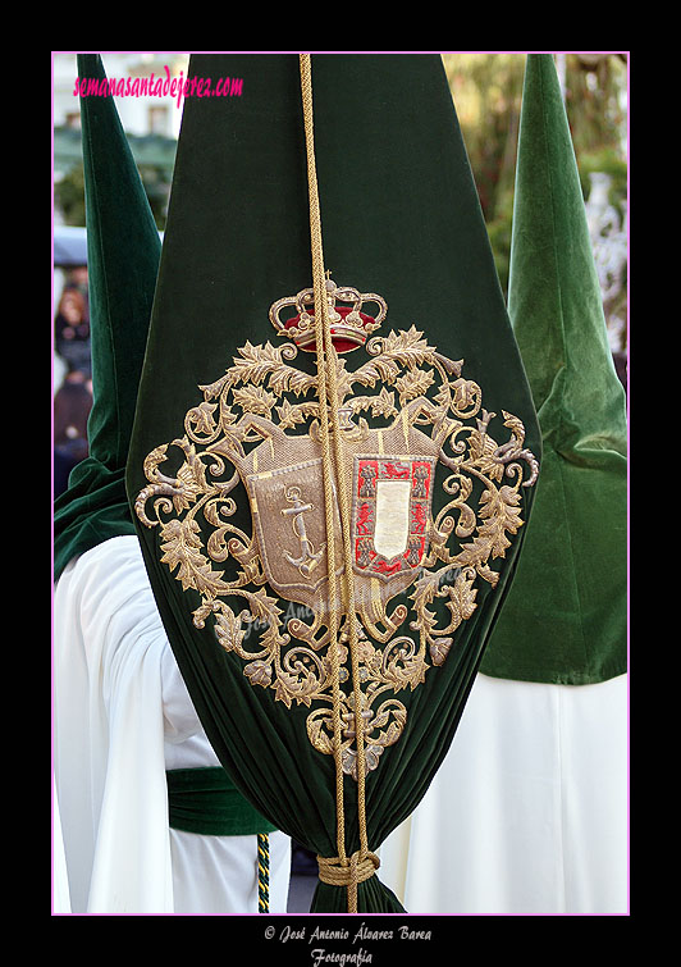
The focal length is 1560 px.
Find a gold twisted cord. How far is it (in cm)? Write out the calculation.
Pixel: (332, 400)
Endpoints: (306, 54), (351, 912)
Size in pixels = sqrt((351 - 306)^2 + (912 - 54)^2) = 859 px
True size ≈ 120.9 cm
Depth = focal length * true size / size in pixels = 1560 * 120.9 / 859 = 219.6 cm
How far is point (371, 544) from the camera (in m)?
2.210
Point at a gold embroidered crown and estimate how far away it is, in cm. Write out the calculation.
Pixel: (338, 316)
Endpoints: (270, 319), (385, 314)
Size in pixels = sqrt((385 - 270)^2 + (319 - 314)^2) = 115 px
True size ≈ 16.3 cm
Depth = focal length * true size / size in pixels = 1560 * 16.3 / 115 = 221.1 cm
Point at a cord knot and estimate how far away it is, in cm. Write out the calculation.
Pixel: (348, 872)
Endpoints: (319, 876), (378, 867)
Size in pixels = sqrt((378 - 319)^2 + (876 - 867)^2) = 60 px
True size ≈ 8.5 cm
Depth = focal length * true size / size in pixels = 1560 * 8.5 / 60 = 221.0 cm
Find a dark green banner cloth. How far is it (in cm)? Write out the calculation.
Pixel: (274, 432)
Endpoints: (325, 60), (332, 906)
Size in pixels = sqrt((332 - 325)^2 + (906 - 60)^2) = 846 px
True size ≈ 120.3 cm
Depth = focal length * true size / size in pixels = 1560 * 120.3 / 846 = 221.8 cm
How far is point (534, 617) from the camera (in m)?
2.821
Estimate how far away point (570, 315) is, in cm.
277.3
